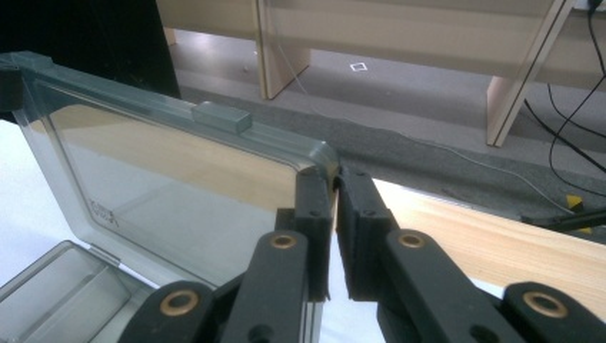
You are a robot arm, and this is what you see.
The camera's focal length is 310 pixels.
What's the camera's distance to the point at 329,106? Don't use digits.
One hundred seventy-seven centimetres.
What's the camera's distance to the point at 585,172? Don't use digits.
One hundred thirty-one centimetres.
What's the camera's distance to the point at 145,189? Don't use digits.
Nineteen centimetres.
